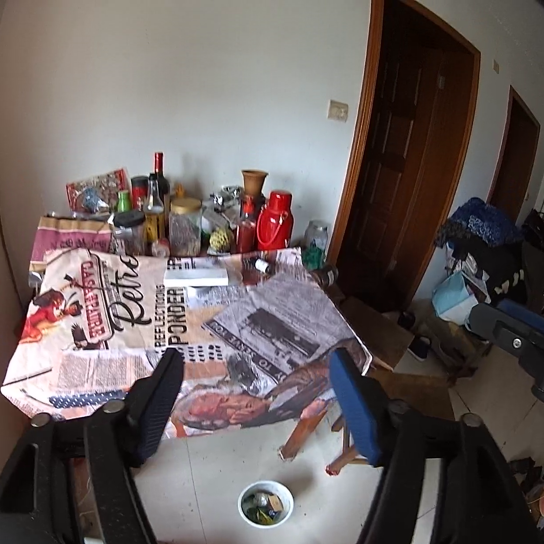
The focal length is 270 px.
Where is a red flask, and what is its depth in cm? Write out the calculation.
Position in the image: (274, 225)
Opposite edges: (274, 190), (274, 249)
Span in pixels = 249 − 190 = 59 px
Real span ≈ 17.2 cm
Depth = focal length × real span / span in pixels = 270 × 17.2 / 59 = 78.7 cm
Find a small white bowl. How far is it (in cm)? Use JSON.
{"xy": [274, 488], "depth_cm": 74.7}
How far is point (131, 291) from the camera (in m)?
0.620
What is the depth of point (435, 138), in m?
1.268
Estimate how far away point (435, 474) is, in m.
0.843
